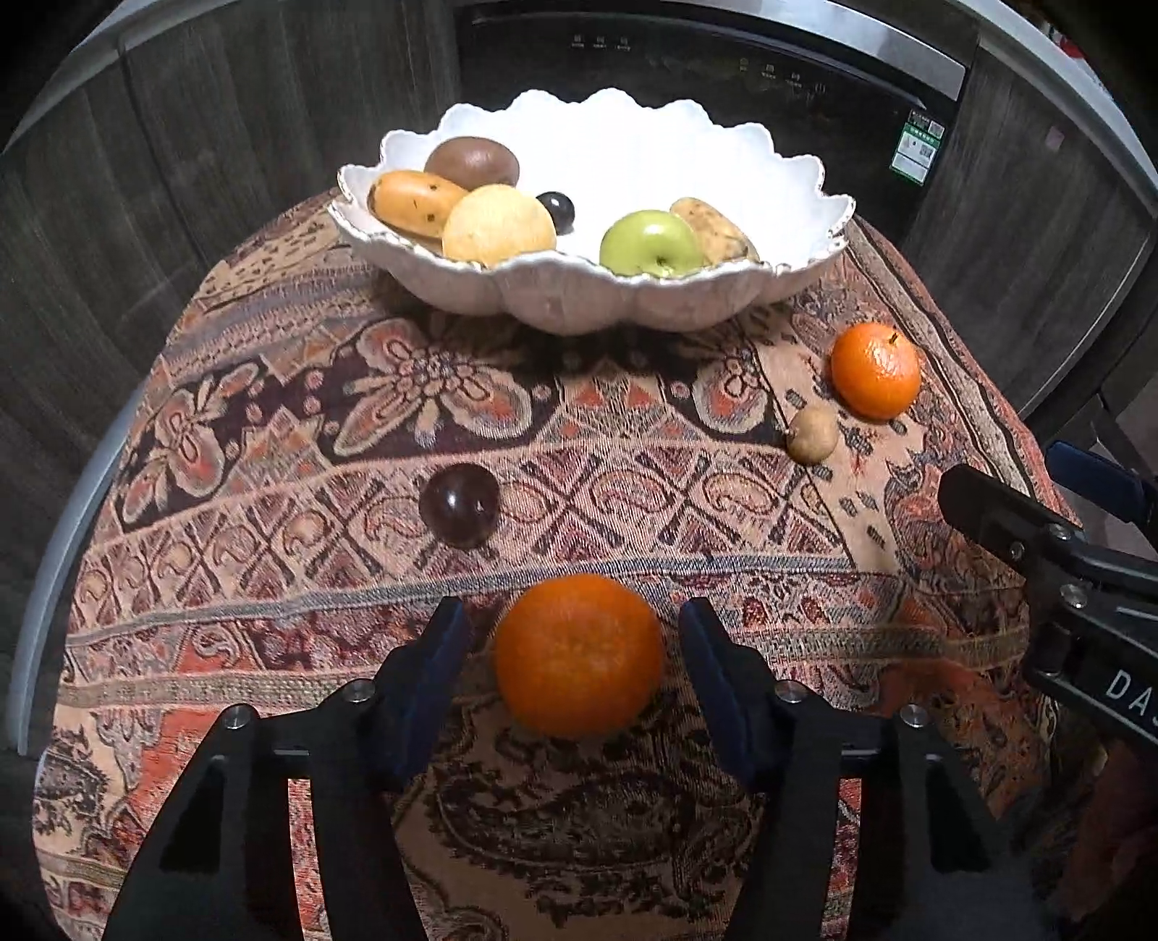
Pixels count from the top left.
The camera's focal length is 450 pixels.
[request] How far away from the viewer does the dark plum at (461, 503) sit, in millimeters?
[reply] The dark plum at (461, 503) sits 138 millimeters from the camera.
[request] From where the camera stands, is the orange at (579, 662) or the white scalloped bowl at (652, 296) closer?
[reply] When the orange at (579, 662) and the white scalloped bowl at (652, 296) are compared by distance to the camera, the closer is the orange.
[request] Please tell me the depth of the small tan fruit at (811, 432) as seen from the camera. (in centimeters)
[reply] The small tan fruit at (811, 432) sits 15.6 centimeters from the camera.
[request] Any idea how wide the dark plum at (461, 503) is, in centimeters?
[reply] The span of the dark plum at (461, 503) from edge to edge is 2.7 centimeters.
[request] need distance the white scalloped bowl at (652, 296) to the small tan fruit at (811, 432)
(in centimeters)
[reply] From the white scalloped bowl at (652, 296) to the small tan fruit at (811, 432) it is 8.1 centimeters.
